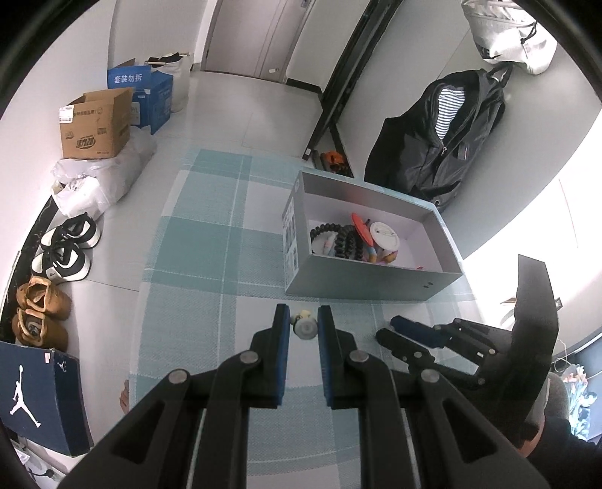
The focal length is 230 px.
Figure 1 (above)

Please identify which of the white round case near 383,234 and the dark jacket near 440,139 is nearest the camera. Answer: the white round case
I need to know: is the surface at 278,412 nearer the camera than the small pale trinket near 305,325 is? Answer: no
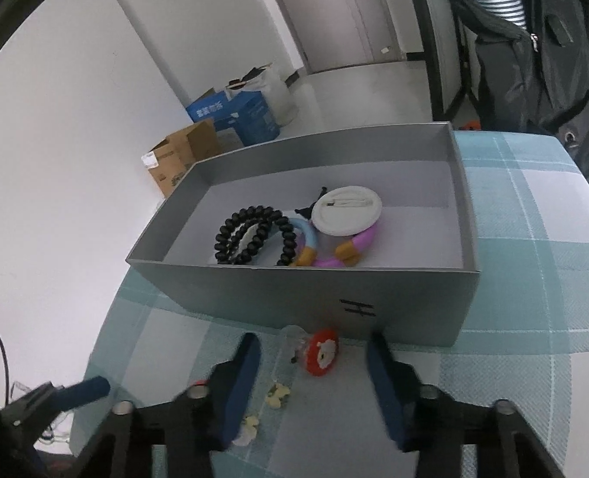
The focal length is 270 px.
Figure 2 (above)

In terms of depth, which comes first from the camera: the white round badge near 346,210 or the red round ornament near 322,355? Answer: the red round ornament
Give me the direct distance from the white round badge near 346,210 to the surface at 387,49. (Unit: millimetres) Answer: 2348 mm
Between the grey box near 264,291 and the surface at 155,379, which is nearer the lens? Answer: the grey box near 264,291
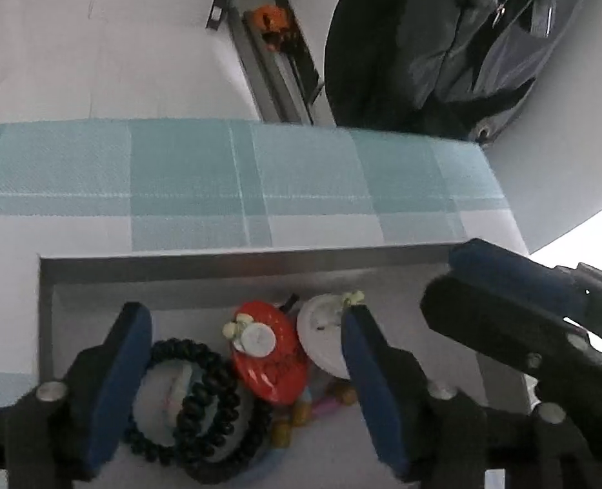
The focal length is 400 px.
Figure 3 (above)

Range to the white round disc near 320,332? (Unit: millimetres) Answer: 165 mm
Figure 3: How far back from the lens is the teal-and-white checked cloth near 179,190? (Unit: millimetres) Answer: 195 mm
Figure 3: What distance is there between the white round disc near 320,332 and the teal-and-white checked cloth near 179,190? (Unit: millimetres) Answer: 100 mm
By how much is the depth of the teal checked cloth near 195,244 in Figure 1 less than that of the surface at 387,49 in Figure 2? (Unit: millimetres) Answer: 1528 mm
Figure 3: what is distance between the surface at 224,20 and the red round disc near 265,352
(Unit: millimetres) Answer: 1023 mm
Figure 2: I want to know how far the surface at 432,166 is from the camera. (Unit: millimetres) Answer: 135 mm
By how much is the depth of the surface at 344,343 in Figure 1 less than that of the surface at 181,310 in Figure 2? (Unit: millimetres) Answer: 95 mm
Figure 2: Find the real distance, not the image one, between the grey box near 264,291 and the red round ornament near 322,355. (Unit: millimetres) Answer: 40 mm
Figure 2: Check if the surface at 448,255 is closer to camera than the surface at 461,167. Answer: no
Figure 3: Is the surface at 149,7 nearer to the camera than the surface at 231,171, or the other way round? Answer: the surface at 231,171
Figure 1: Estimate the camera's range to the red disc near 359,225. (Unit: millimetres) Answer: 225 mm
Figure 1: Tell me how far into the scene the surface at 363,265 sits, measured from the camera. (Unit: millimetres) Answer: 165 mm
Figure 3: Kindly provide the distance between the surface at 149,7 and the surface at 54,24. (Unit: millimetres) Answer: 260 mm
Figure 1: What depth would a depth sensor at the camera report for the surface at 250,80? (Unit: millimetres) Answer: 1669 mm
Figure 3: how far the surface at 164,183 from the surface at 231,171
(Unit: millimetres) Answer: 38 mm
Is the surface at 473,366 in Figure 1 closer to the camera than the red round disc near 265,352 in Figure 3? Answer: no
